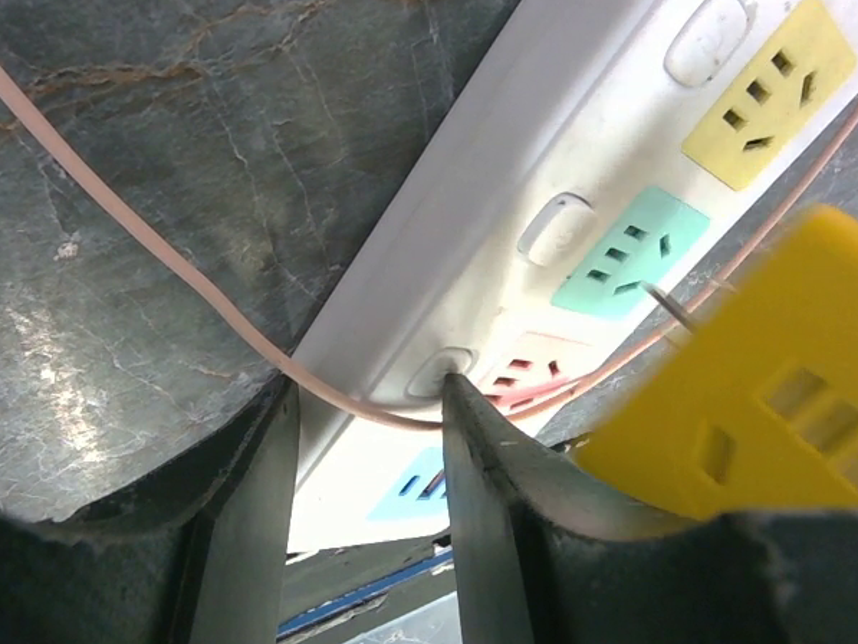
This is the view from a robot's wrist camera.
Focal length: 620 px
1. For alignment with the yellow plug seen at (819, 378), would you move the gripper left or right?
right
